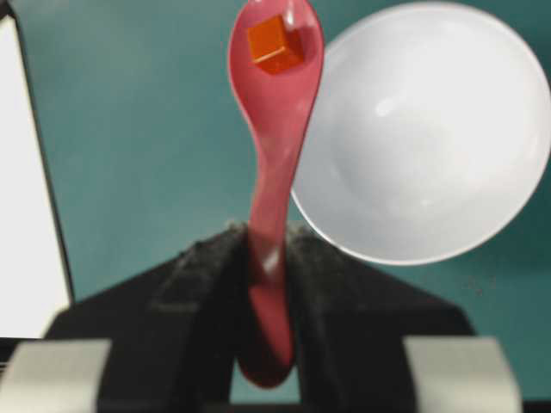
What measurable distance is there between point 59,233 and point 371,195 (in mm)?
299

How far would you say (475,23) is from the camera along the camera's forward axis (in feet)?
1.00

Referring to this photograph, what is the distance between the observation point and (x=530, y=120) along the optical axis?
0.987 ft

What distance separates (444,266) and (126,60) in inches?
13.14

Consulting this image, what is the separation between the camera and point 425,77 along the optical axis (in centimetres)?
35.4

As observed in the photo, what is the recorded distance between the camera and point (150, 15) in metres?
0.51

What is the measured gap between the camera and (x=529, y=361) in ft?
1.08

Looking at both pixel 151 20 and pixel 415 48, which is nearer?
pixel 415 48

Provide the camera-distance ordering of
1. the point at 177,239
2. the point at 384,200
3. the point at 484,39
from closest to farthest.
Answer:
the point at 484,39 < the point at 384,200 < the point at 177,239

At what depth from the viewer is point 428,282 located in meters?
0.36

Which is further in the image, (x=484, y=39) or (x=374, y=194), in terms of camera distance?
(x=374, y=194)

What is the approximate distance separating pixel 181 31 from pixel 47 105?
0.16 metres

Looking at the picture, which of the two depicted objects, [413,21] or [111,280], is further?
[111,280]

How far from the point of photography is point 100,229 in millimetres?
494

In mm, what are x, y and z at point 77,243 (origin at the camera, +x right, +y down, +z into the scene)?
(-171, 25, 504)

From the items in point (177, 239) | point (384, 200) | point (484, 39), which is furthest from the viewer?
point (177, 239)

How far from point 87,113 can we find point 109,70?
0.04m

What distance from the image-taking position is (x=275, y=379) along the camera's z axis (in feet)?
0.48

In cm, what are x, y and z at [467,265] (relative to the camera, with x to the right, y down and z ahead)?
(12.5, 3.1, 35.1)

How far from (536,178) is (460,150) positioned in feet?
0.27

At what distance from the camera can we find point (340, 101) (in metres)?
0.36

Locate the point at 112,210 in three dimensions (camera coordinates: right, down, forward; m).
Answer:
(-0.137, -0.005, 0.491)

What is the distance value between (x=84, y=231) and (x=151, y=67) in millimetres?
157
